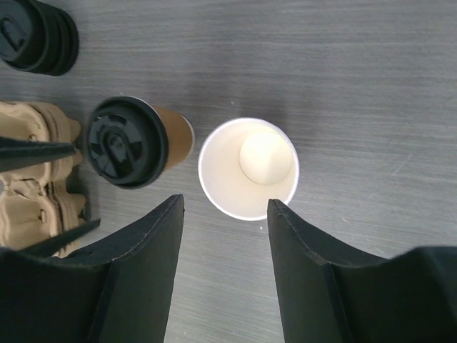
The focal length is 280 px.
Determine whether the cup lies to the left or right of the gripper fingers in image coordinates. left
Should the black lid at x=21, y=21 be slid right or left to be centred horizontally, assuming the camera doesn't move? right
For moving the black lid to the cup, state the direction in the image: up or down. down
